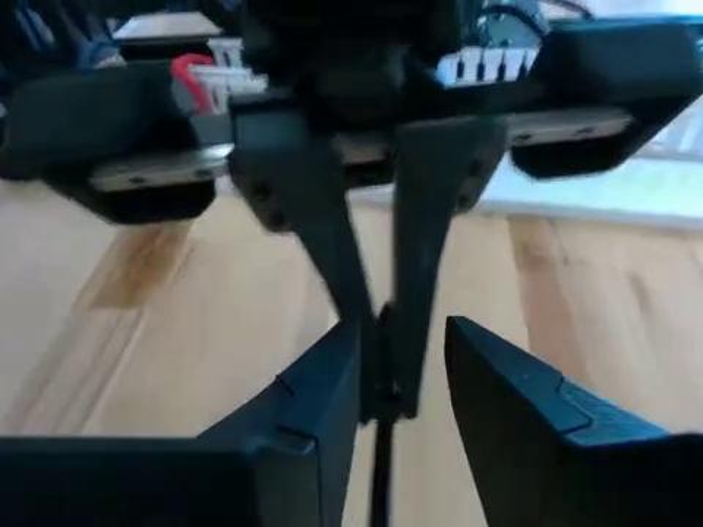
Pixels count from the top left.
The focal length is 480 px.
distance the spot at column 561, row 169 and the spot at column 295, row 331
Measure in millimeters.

148mm

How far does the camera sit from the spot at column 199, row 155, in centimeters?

13.2cm

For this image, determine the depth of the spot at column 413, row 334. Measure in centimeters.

13.0cm

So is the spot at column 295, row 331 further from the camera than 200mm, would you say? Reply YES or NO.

YES

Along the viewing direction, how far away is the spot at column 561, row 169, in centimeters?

15.0cm

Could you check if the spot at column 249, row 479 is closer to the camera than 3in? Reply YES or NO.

YES

